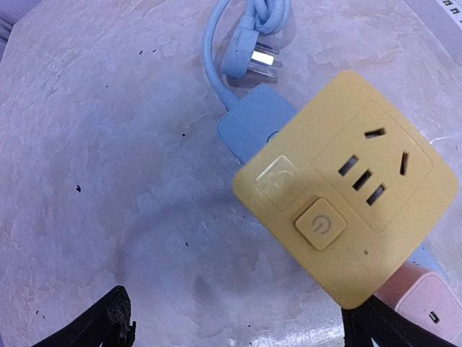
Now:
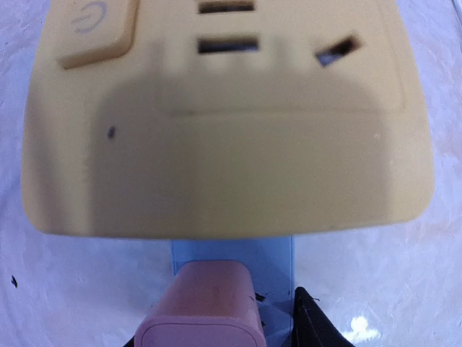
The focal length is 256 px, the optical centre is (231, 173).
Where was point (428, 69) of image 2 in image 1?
out of view
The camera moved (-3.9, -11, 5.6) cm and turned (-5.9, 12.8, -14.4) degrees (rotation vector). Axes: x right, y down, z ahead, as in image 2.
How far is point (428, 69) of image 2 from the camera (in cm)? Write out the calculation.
Same point in image 1: out of view, so can't triangulate
Depth ≈ 12.4 cm
